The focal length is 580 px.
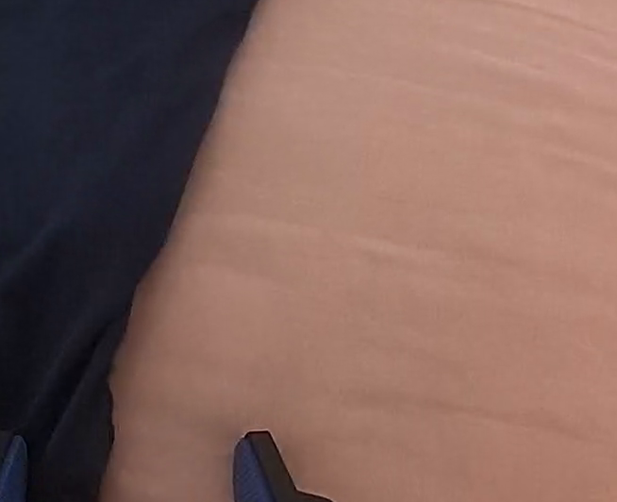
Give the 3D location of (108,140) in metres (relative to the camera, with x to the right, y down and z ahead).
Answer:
(-0.055, -0.032, 0.155)

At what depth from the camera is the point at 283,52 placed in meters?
0.180

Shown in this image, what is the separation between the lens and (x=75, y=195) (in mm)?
146

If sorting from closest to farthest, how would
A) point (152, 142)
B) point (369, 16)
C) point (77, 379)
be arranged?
point (77, 379) → point (152, 142) → point (369, 16)

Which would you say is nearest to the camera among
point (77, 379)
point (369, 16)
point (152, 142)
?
point (77, 379)

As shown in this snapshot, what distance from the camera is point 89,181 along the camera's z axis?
0.486 feet

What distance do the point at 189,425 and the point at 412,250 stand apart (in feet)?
0.234

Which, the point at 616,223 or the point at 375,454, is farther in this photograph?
the point at 616,223

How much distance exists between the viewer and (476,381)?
136 millimetres

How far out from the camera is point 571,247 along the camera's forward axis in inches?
6.02

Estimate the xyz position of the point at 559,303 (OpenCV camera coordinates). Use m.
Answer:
(0.069, 0.012, 0.146)

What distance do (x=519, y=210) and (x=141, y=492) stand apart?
0.404ft

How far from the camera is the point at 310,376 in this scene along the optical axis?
0.136m

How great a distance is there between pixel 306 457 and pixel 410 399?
28 mm

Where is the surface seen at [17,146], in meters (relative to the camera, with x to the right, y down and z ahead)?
(-0.085, -0.032, 0.155)

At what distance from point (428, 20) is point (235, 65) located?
7.0 cm

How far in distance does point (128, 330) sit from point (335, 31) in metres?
0.117

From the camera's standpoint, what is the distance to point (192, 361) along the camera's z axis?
136 millimetres

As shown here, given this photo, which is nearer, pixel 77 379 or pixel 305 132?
pixel 77 379

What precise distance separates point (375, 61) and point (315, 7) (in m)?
0.031

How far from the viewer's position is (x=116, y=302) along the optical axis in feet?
0.438

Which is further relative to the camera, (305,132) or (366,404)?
(305,132)

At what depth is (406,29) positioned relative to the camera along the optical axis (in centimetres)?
18.6
